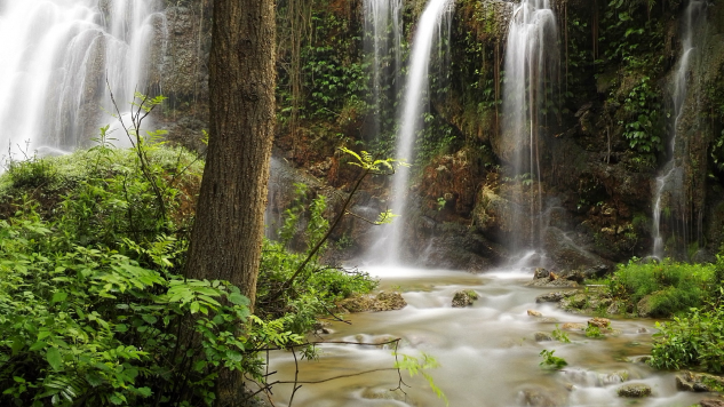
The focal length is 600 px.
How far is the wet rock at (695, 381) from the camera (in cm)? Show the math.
Opposite edges: (674, 379), (721, 384)
True size ≈ 39.9 cm
Size in pixels = √((721 - 674)² + (384 - 379)²) = 47 px
Distance = focal length × true size / size in pixels = 600 × 39.9 / 47 = 509.4 cm
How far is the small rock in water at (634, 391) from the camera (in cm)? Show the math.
Opposite edges: (616, 389), (651, 391)
True size ≈ 29.7 cm
Size in pixels = √((651 - 616)² + (391 - 389)²) = 35 px
Distance = focal length × true size / size in pixels = 600 × 29.7 / 35 = 509.1 cm
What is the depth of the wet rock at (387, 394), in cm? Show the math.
Opposite edges: (361, 392), (407, 396)
True size ≈ 36.5 cm
Size in pixels = √((407 - 361)² + (396 - 392)²) = 46 px
Distance = focal length × true size / size in pixels = 600 × 36.5 / 46 = 476.1 cm
